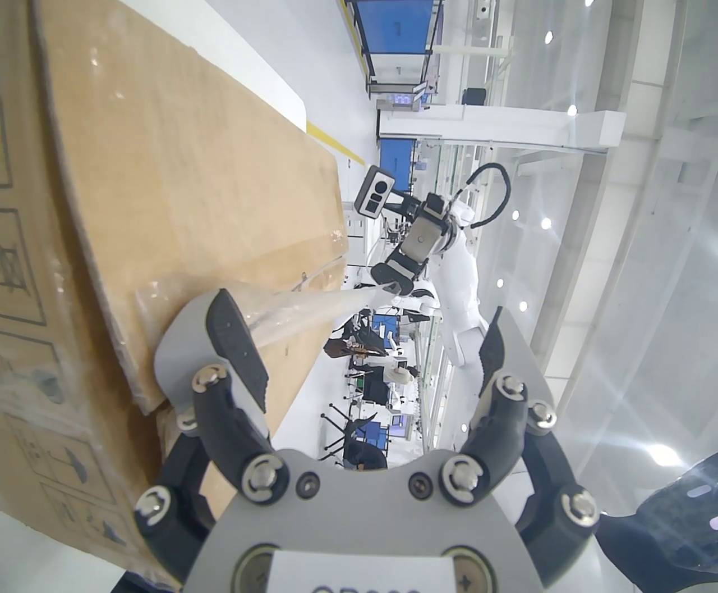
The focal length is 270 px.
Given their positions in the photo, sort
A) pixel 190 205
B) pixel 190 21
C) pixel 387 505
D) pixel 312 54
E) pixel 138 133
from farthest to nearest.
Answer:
1. pixel 312 54
2. pixel 190 21
3. pixel 190 205
4. pixel 138 133
5. pixel 387 505

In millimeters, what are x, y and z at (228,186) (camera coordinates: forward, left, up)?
(125, 65, 52)

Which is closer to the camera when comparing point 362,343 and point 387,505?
point 387,505

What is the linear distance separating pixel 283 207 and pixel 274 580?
0.187 meters

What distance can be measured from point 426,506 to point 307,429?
3.595 meters

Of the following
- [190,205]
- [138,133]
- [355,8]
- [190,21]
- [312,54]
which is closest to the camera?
[138,133]

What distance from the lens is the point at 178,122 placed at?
0.092 m

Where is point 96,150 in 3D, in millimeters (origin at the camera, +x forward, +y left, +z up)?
(66, 72, 39)

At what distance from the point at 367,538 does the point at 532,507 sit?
0.045m

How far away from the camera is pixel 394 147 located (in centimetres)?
584.0

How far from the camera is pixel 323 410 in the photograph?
3845mm

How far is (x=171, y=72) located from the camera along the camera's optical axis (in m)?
0.086

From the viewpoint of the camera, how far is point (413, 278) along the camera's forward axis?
352 mm

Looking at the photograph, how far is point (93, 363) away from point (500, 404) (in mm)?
122

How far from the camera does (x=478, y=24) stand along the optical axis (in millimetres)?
4429

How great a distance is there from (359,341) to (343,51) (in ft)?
11.277

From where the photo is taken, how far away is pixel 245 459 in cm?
6.3

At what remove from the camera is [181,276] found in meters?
0.100

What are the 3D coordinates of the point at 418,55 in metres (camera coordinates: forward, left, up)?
(3.879, -0.786, 3.646)

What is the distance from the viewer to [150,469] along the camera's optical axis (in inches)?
3.86

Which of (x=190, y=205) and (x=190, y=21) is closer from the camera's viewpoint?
(x=190, y=205)

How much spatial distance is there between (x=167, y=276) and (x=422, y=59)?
17.745 ft

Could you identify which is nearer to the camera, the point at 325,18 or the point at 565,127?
the point at 325,18
